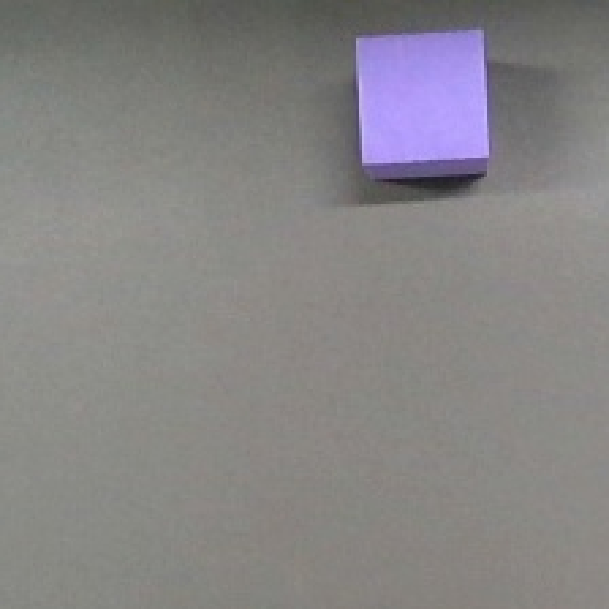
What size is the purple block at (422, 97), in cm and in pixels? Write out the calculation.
True size ≈ 6.6 cm
Opposite edges: (419, 33), (426, 174)
Size in pixels = √((426 - 419)² + (174 - 33)²) = 141 px
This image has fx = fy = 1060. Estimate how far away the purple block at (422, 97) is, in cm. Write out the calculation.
Distance from the camera = focal length · true size / size in pixels = 1060 · 6.6 / 141 = 49.6 cm
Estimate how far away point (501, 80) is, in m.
0.556
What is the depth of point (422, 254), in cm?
56.7
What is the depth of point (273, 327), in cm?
57.4
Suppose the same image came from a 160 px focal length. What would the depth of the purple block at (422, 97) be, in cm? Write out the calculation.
Distance from the camera = focal length · true size / size in pixels = 160 · 6.6 / 141 = 7.5 cm
